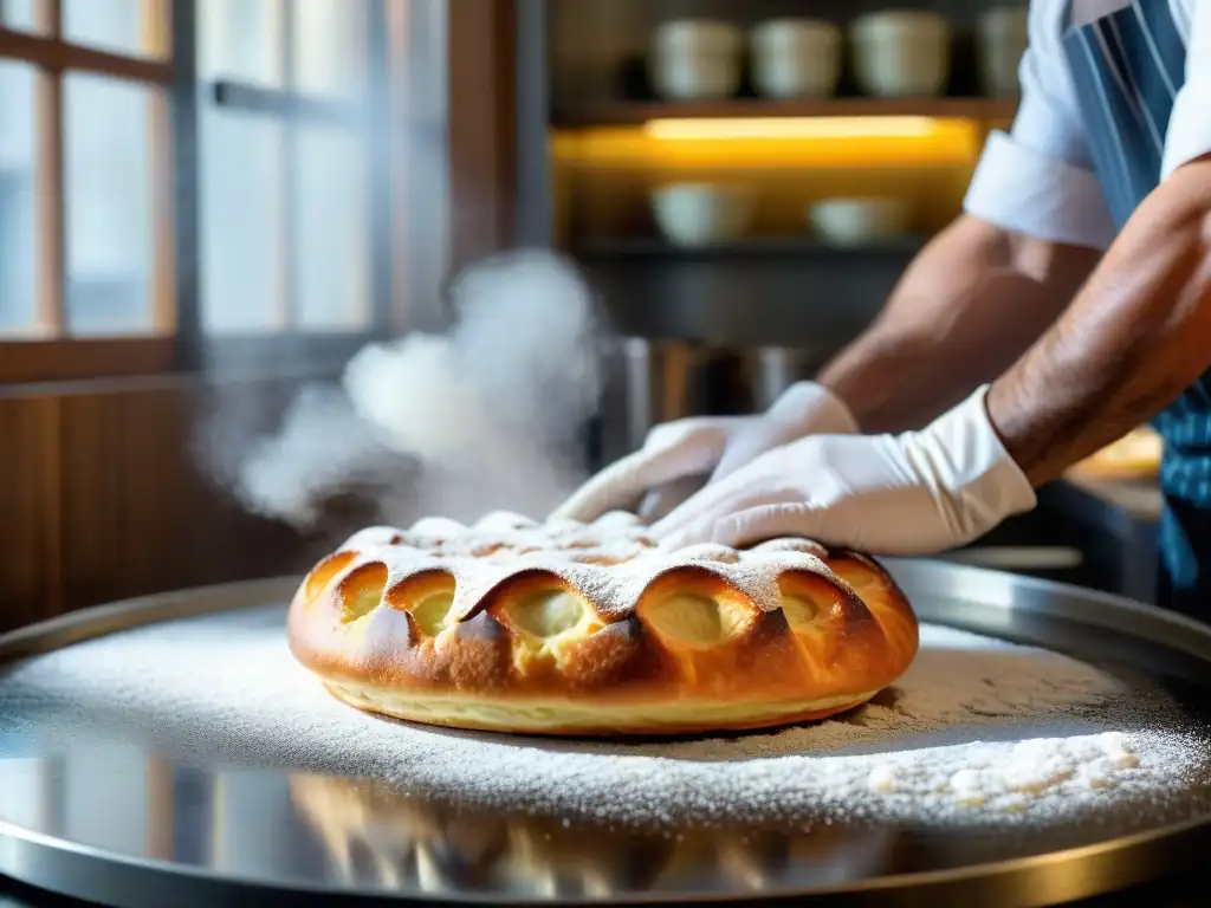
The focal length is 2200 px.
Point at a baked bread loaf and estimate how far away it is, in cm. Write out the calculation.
Pixel: (598, 629)
Opposite edges: (289, 620), (913, 640)
Span in the image = √((913 - 289)² + (640 - 620)²) = 624 px
True span ≈ 31.4 cm
Depth = focal length × true span / span in the image = 2200 × 31.4 / 624 = 110.7 cm
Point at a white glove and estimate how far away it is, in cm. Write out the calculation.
Pixel: (867, 492)
Opposite edges: (653, 527), (1020, 469)
Span in the image = √((1020 - 653)² + (527 - 469)²) = 372 px
True span ≈ 21.4 cm
Depth = focal length × true span / span in the image = 2200 × 21.4 / 372 = 126.6 cm
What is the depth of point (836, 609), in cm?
112.6
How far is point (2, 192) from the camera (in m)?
1.647
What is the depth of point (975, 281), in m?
1.528
